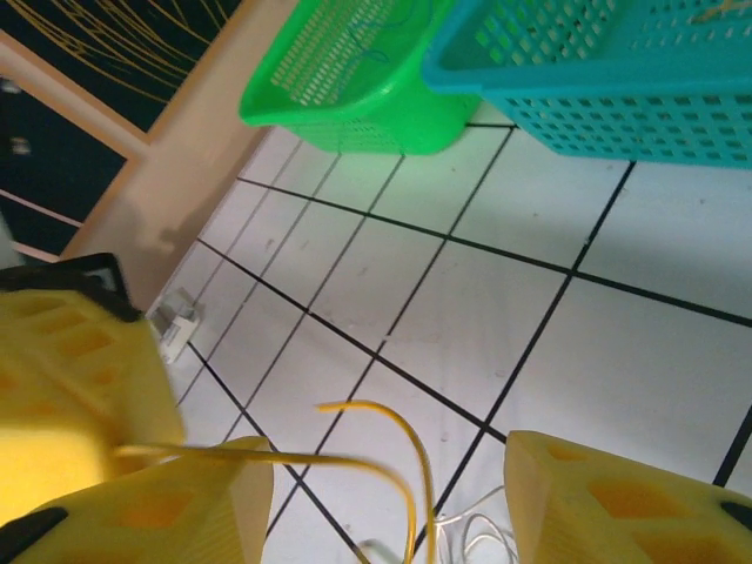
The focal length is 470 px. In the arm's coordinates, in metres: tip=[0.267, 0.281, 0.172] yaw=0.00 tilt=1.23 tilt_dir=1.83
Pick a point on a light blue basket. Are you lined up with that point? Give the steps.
Light blue basket: pixel (615, 79)
Spot straight below the gripper: (610, 559)
Gap right in the picture ≈ 0.077 m
Gap up in the picture ≈ 0.136 m
Picture right, in the arm's axes = (cos(yaw), sin(yaw)) = (cos(0.00), sin(0.00)) = (1.000, 0.000)
Picture up, in the arm's axes = (-sin(yaw), cos(yaw)) = (0.000, 1.000)
Move = gap right × picture right + gap up × picture up = 0.077 × (1.000, 0.000) + 0.136 × (0.000, 1.000) = (0.077, 0.136) m
New position = tip + move = (0.267, 0.281) + (0.077, 0.136) = (0.344, 0.417) m
Distance to move = √(0.077² + 0.136²) = 0.156 m
Lined up (within 0.02 m)? 0.156 ≥ 0.02, so no
